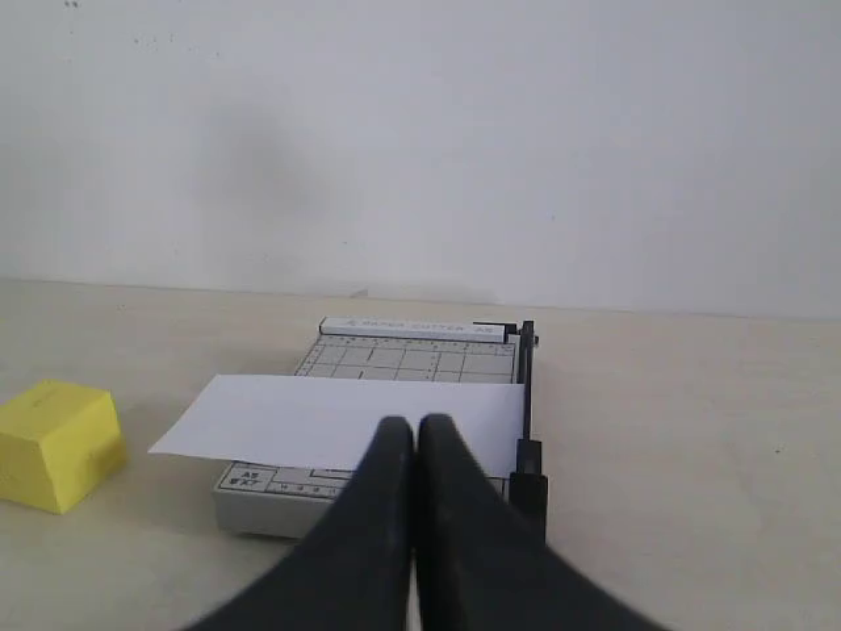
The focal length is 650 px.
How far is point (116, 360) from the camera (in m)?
0.636
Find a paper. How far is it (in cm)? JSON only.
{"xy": [264, 420], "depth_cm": 45.8}
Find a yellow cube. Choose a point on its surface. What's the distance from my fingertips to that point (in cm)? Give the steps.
Where the fingertips would meet: pixel (415, 460), depth ≈ 12.0 cm
Yellow cube: pixel (62, 443), depth ≈ 42.7 cm
Forward = object depth - fingertip depth = 42.7 - 12.0 = 30.7 cm
Right of the fingertips ≈ -23.2 cm
Down from the fingertips ≈ 7.0 cm
Total distance = √(forward² + right² + down²) = √(30.7² + (-23.2)² + 7.0²) = 39.1 cm
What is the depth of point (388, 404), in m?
0.471
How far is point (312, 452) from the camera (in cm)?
42.2
